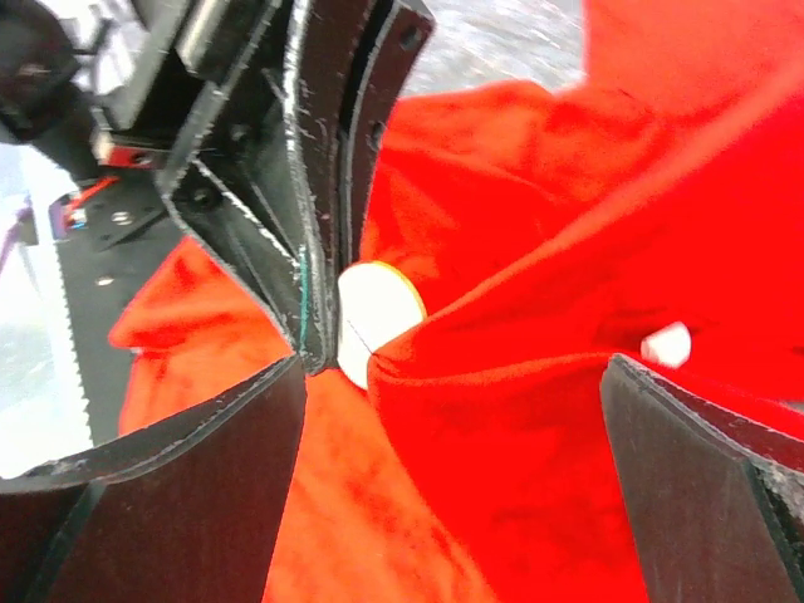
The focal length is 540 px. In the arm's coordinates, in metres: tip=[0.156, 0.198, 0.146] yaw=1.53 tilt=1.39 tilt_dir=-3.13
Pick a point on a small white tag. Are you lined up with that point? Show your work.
Small white tag: pixel (667, 343)
Where the gripper would land if lowered vertically: (461, 376)
Offset right in the image ≈ 0.070 m
Offset up in the image ≈ 0.046 m
Image right, in the arm's axes = (cos(yaw), sin(yaw)) = (cos(1.53), sin(1.53)) = (0.041, 0.999)
Image up, in the arm's axes = (-sin(yaw), cos(yaw)) = (-0.999, 0.041)
Move = offset right × image right + offset up × image up = 0.070 × (0.041, 0.999) + 0.046 × (-0.999, 0.041) = (-0.043, 0.072) m
Goal = tip + move = (0.156, 0.198) + (-0.043, 0.072) = (0.113, 0.270) m
Length of the move = √((-0.043)² + 0.072²) = 0.084 m
Lined up (within 0.02 m)? 0.084 ≥ 0.02, so no
